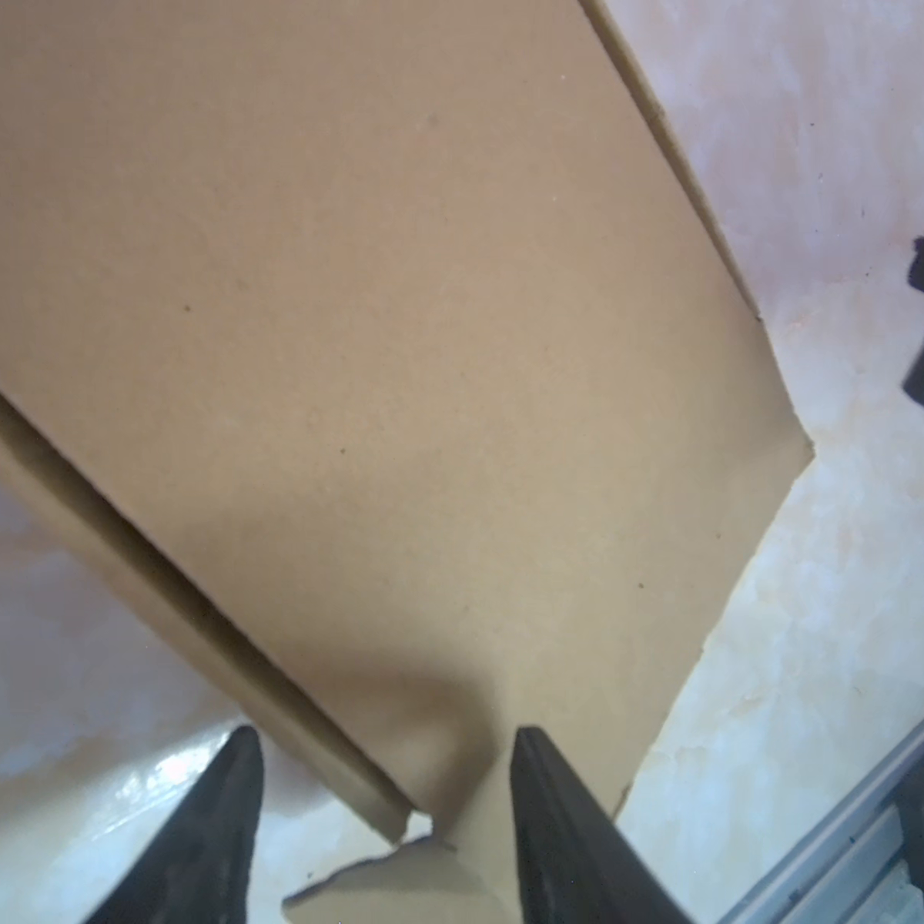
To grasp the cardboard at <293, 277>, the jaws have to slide left.
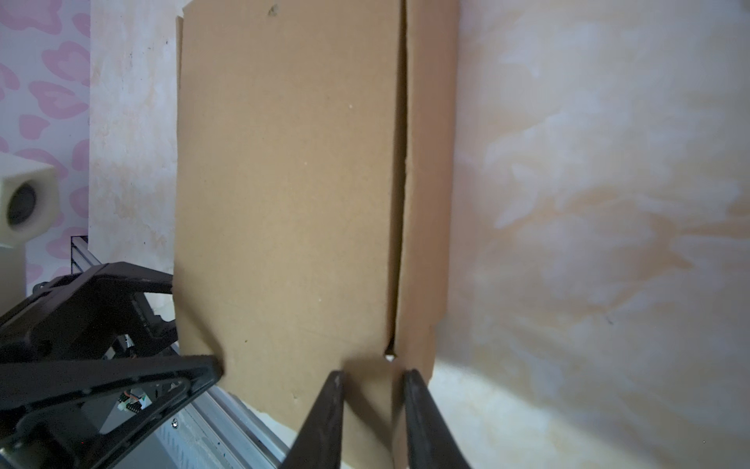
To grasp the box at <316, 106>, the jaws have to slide left.
